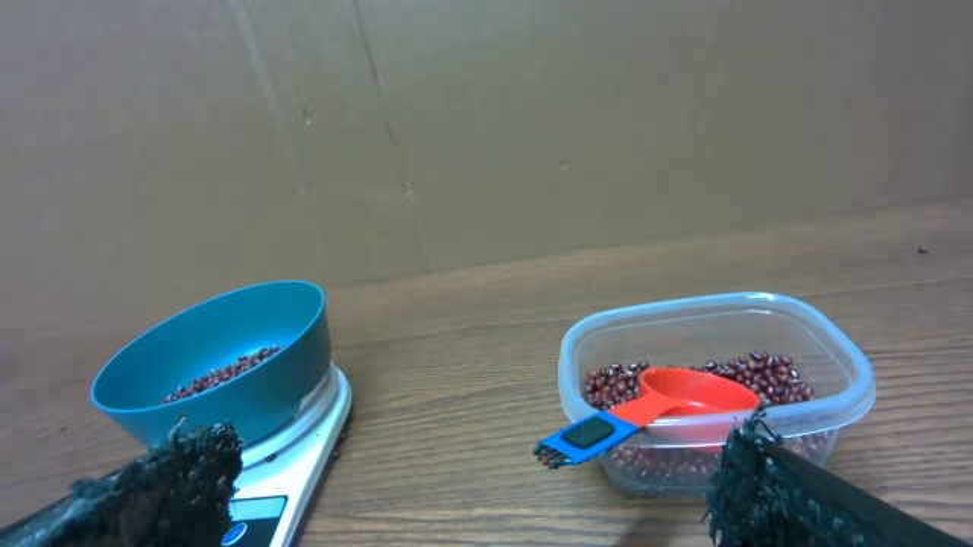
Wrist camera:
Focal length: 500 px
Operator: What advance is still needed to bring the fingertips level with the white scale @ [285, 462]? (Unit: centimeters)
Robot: 18.7 centimeters
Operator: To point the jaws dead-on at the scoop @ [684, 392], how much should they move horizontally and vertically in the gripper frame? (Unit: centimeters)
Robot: right: 11.5 centimeters, down: 10.9 centimeters
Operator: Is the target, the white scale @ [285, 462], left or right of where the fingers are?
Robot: left
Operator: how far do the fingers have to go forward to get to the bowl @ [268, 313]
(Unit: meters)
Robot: 0.316 meters
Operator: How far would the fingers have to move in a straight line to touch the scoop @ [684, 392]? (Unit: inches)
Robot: 8.8 inches
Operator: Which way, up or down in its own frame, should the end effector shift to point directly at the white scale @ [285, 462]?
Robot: down
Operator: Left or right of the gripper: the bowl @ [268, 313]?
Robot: left
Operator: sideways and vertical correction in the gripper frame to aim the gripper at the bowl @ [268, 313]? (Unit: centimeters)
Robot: left: 19.6 centimeters, down: 14.8 centimeters
